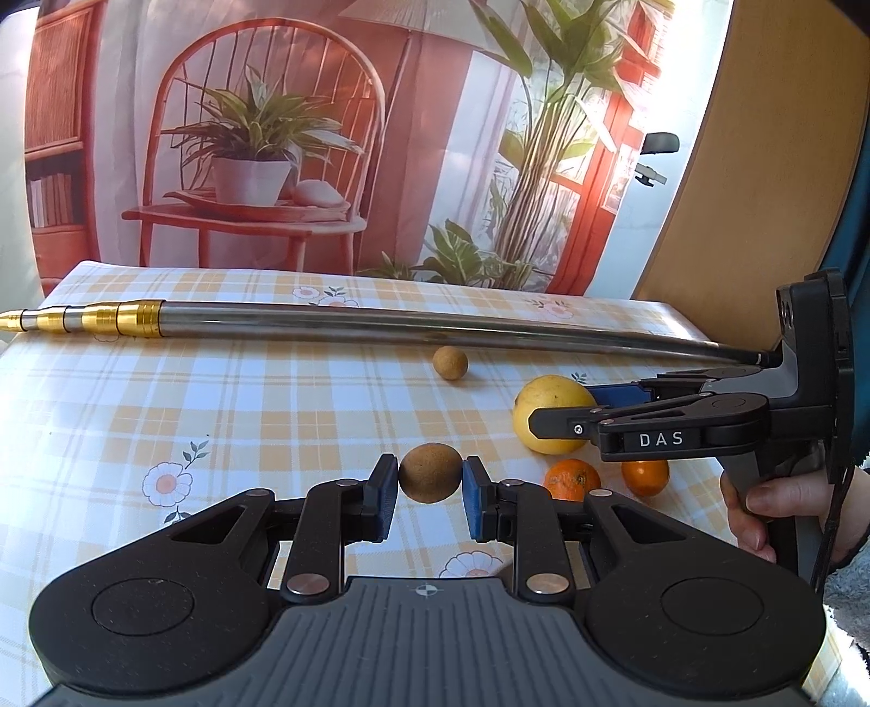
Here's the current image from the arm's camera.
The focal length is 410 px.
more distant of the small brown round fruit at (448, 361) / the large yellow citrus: The small brown round fruit.
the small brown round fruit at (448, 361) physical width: 0.028 meters.
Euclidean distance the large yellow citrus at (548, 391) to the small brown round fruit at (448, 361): 0.086 meters.
